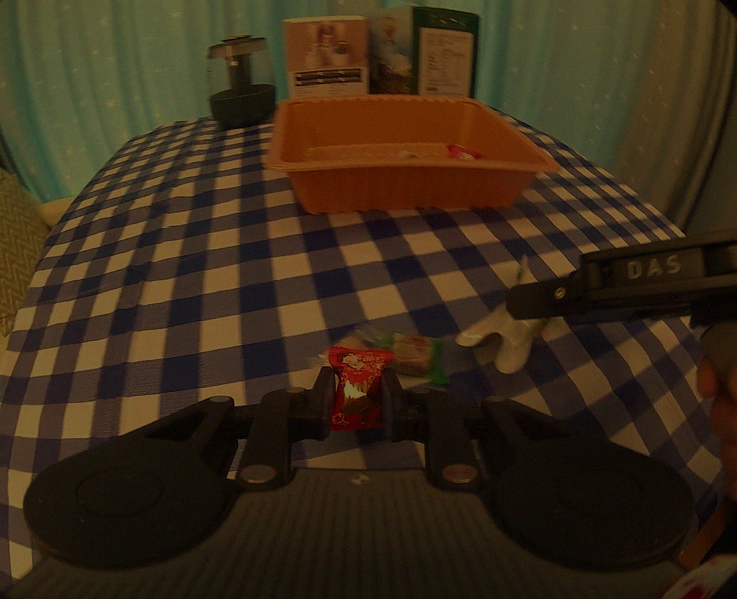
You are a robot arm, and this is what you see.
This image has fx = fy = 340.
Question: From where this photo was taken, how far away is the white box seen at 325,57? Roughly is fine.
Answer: approx. 457 mm

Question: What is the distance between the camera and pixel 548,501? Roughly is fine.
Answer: approx. 46 mm

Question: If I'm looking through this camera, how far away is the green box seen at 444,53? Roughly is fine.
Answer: approx. 421 mm

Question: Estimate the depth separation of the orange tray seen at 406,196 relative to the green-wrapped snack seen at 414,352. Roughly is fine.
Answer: approx. 114 mm

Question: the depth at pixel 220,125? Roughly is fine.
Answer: approx. 528 mm

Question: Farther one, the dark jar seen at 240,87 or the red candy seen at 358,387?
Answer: the dark jar

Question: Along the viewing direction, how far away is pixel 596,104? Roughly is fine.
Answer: approx. 708 mm

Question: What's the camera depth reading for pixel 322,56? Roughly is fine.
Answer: approx. 455 mm

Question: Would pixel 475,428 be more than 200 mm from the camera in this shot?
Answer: no

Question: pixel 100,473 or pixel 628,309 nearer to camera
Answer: pixel 100,473

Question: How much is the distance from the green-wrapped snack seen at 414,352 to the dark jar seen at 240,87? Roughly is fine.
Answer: approx. 555 mm

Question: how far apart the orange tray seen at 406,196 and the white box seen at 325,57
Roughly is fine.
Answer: approx. 339 mm

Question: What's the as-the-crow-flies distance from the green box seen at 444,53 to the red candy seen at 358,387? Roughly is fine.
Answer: approx. 509 mm

